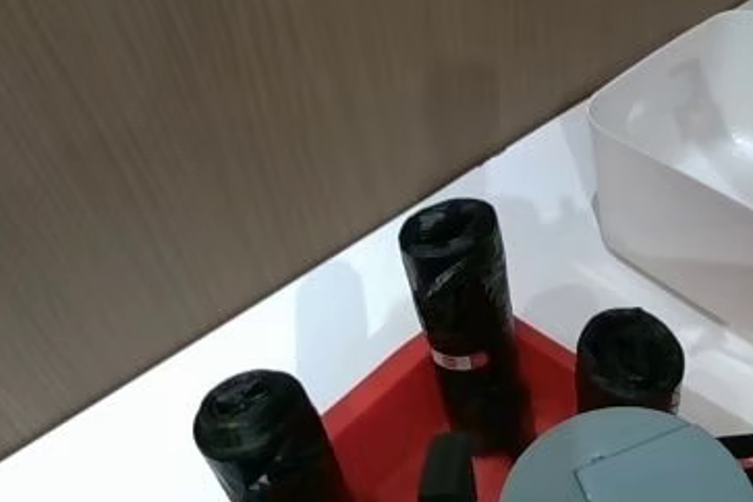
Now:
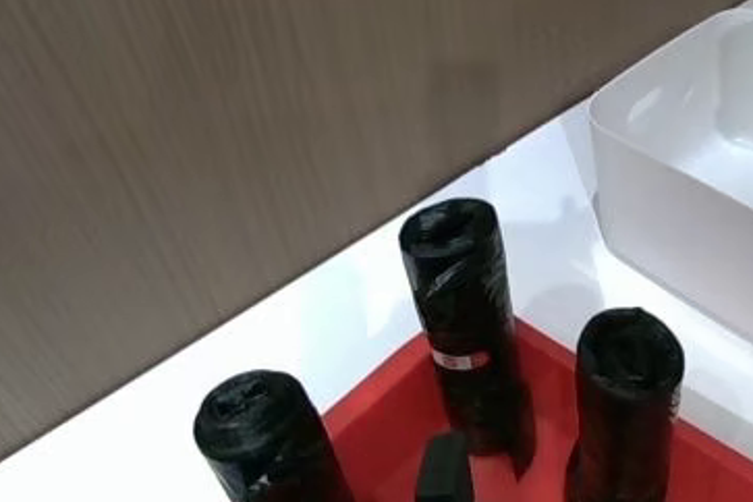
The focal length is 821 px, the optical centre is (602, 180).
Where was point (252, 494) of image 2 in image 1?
[251, 494]
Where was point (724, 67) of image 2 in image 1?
[724, 67]
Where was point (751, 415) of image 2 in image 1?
[750, 415]
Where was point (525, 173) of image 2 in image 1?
[525, 173]
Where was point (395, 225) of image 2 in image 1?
[394, 225]
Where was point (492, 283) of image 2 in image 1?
[492, 283]
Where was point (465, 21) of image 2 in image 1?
[465, 22]
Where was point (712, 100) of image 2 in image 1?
[712, 101]
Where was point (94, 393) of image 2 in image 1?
[93, 394]
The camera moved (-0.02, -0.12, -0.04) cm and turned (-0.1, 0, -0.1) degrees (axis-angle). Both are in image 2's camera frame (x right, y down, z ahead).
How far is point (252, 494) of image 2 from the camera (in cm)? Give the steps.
In image 1: (251, 494)
Lens distortion: small
Corrected for the turn = (251, 494) rotated by (0.1, 0, 0.1) degrees = (251, 492)
Parallax in y = 492 - 494 = -2 px, too small to triangulate
Depth ≈ 30.7 cm
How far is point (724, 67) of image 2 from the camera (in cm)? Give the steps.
In image 1: (724, 67)
Lens distortion: small
Corrected for the turn = (724, 67) rotated by (0.1, 0, 0.1) degrees = (724, 66)
Parallax in y = 66 - 67 = -1 px, too small to triangulate
Depth ≈ 64.7 cm
